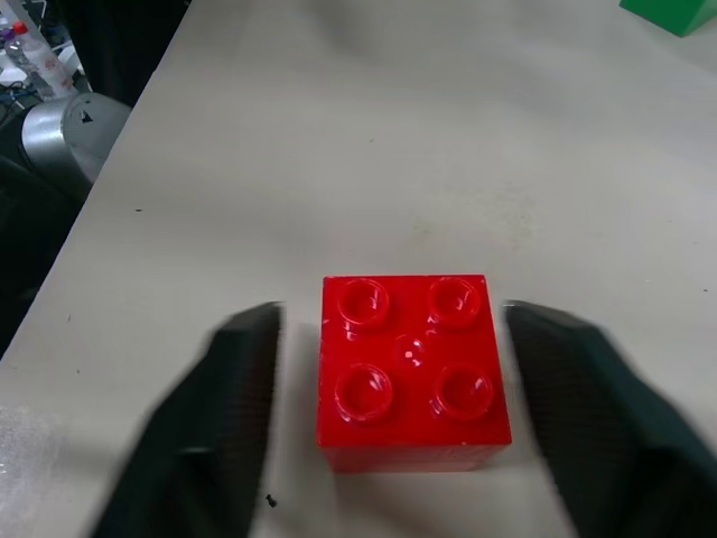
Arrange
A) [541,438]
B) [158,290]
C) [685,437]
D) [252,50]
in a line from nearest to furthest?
[685,437] → [541,438] → [158,290] → [252,50]

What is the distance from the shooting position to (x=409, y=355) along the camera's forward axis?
83 millimetres

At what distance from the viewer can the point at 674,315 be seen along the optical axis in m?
0.11

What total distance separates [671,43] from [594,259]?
0.12m

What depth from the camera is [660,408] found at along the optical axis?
66 millimetres

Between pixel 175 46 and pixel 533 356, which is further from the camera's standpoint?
pixel 175 46

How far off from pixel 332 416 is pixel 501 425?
0.03m

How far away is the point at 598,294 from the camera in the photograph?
0.12m

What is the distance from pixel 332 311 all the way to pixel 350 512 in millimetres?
42

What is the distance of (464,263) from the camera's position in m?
0.12

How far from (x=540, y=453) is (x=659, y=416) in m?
0.03

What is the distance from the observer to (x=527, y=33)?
179 mm

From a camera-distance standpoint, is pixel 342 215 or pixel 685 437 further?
pixel 342 215

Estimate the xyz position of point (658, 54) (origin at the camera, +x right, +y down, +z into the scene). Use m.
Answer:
(0.120, -0.084, 0.172)

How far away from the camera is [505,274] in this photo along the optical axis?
121 millimetres

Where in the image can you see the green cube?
(672, 15)

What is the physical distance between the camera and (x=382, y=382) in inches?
2.98

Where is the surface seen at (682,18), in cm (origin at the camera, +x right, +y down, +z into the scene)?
(13.2, -9.9, 17.4)
